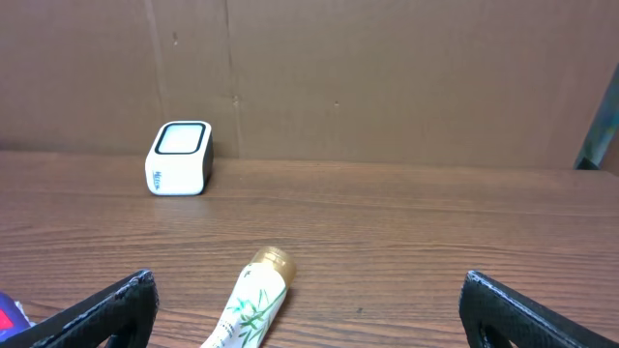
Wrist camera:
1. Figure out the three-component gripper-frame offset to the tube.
0.048 meters left, then 0.133 meters down, then 0.119 meters forward
